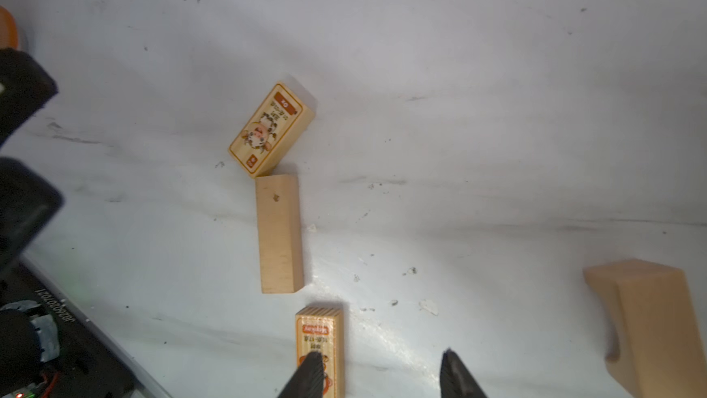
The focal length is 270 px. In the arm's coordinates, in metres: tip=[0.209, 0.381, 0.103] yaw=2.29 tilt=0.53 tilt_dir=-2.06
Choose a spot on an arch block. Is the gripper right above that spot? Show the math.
Arch block: pixel (648, 331)
Going straight down, the gripper lands at: (404, 296)
Offset right in the image ≈ 0.119 m
Offset up in the image ≈ -0.003 m
Image right, in the arm's axes = (cos(yaw), sin(yaw)) = (cos(2.29), sin(2.29)) = (-0.659, 0.752)
Image up, in the arm's axes = (-sin(yaw), cos(yaw)) = (-0.752, -0.659)
Move = offset right × image right + offset up × image up = 0.119 × (-0.659, 0.752) + (-0.003) × (-0.752, -0.659) = (-0.076, 0.091) m
New position = tip + move = (0.209, 0.381) + (-0.076, 0.091) = (0.133, 0.472) m
Distance to move = √((-0.076)² + 0.091²) = 0.119 m
Lined up (within 0.02 m)? 0.119 ≥ 0.02, so no
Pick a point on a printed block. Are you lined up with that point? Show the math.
Printed block: pixel (318, 331)
Going straight down, the gripper lands at: (404, 296)
Offset right in the image ≈ -0.055 m
Offset up in the image ≈ -0.021 m
Image right, in the arm's axes = (cos(yaw), sin(yaw)) = (cos(2.29), sin(2.29)) = (-0.659, 0.752)
Image up, in the arm's axes = (-sin(yaw), cos(yaw)) = (-0.752, -0.659)
Move = offset right × image right + offset up × image up = -0.055 × (-0.659, 0.752) + (-0.021) × (-0.752, -0.659) = (0.052, -0.028) m
New position = tip + move = (0.209, 0.381) + (0.052, -0.028) = (0.261, 0.353) m
Distance to move = √(0.052² + (-0.028)²) = 0.059 m
Lined up (within 0.02 m)? 0.059 ≥ 0.02, so no
